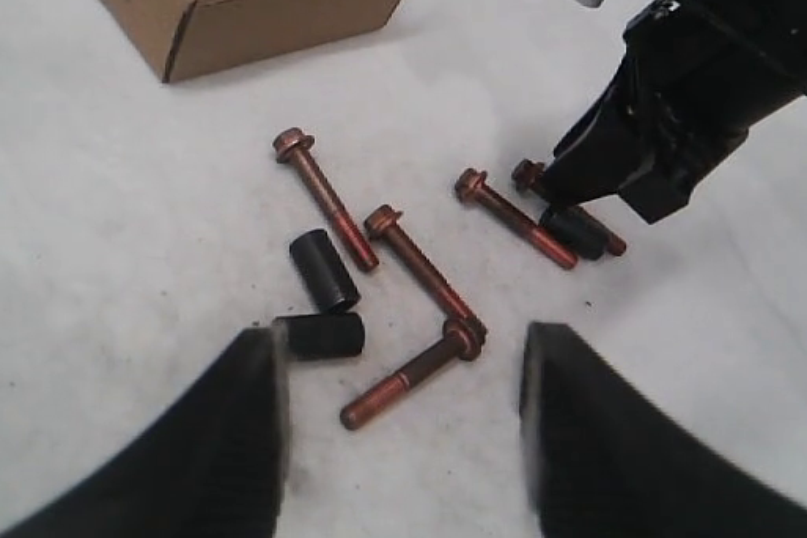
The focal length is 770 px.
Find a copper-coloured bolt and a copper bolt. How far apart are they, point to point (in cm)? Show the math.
Copper-coloured bolt: pixel (471, 186), depth ≈ 38.2 cm
Copper bolt: pixel (293, 145), depth ≈ 34.8 cm
Difference in the image plane ≈ 8.5 cm
Depth difference = 38.2 - 34.8 = 3.4 cm
Straight-line distance = sqrt(difference in the image plane^2 + depth difference^2) = sqrt(8.5^2 + 3.4^2) = 9.2 cm
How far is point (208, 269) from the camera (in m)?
0.307
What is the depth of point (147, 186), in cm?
31.8
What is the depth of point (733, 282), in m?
0.449
